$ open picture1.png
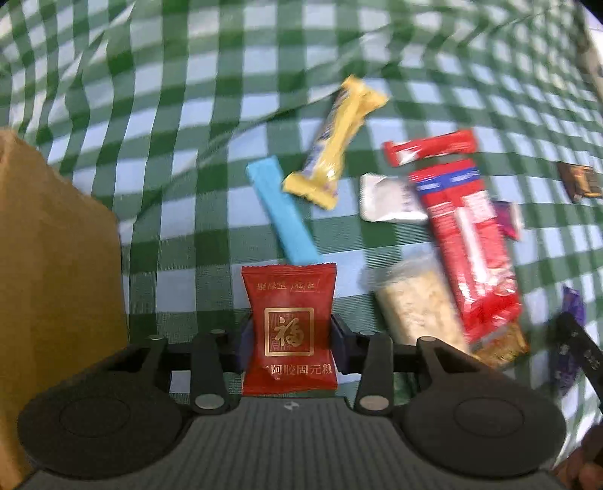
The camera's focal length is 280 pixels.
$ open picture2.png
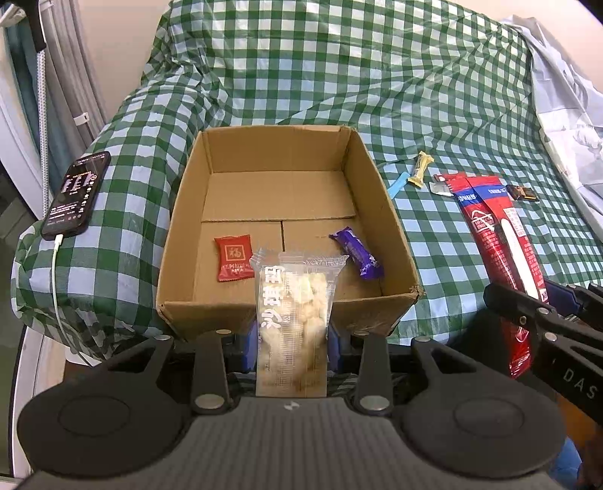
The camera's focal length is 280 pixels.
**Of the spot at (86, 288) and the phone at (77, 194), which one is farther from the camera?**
the phone at (77, 194)

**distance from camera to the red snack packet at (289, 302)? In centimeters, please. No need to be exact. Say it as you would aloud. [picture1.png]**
fourteen centimetres

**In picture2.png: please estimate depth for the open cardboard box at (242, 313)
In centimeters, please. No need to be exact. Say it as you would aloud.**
twenty-seven centimetres

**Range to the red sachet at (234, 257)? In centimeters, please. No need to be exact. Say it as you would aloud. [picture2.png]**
forty centimetres

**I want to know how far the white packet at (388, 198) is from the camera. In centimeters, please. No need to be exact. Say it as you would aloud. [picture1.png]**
twenty-one centimetres

